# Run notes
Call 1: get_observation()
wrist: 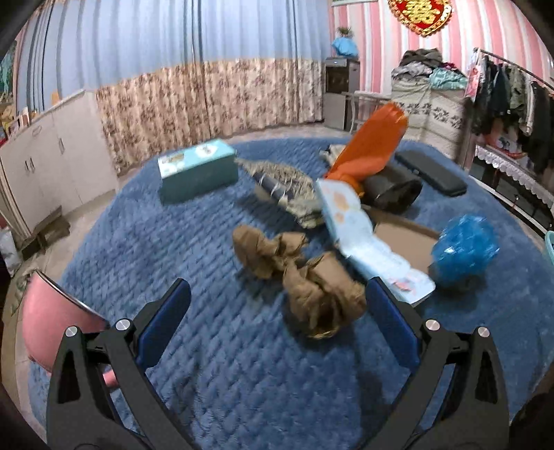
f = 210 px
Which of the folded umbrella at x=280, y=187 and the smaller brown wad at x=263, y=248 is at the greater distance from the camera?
The folded umbrella.
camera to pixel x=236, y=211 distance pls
Roughly 24.8 cm.
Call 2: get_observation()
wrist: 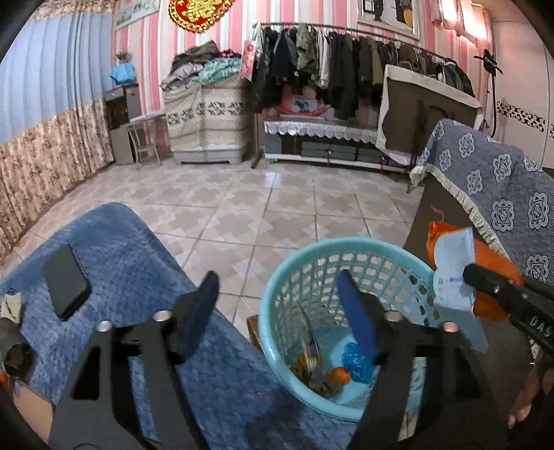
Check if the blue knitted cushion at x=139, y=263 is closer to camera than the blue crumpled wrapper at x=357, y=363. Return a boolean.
True
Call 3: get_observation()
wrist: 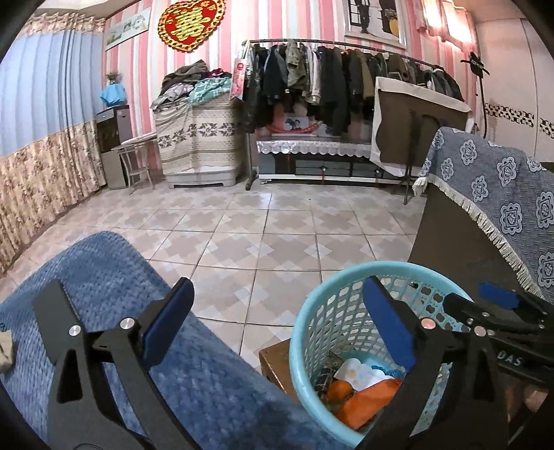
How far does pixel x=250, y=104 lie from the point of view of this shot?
Roughly 147.2 cm.
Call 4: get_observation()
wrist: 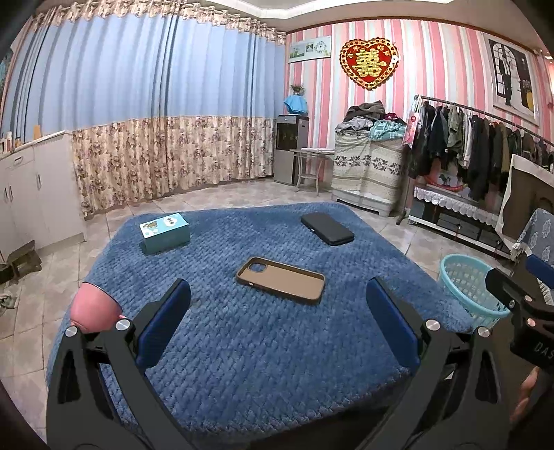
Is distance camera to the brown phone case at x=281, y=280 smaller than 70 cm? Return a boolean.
True
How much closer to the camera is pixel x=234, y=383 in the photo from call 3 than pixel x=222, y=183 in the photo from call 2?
145.0 cm.
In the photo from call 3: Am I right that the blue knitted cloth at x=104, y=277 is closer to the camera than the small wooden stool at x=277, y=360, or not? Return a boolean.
True
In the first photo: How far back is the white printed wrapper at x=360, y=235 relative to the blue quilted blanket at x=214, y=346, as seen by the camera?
Roughly 6.3 cm.
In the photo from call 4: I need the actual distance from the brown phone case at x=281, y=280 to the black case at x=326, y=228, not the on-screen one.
Roughly 22.2 cm.
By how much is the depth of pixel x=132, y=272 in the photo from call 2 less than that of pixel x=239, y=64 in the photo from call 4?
209.3 cm.
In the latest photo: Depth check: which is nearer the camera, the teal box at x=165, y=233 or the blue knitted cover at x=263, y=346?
The blue knitted cover.
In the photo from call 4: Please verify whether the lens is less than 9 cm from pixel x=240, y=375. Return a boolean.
False
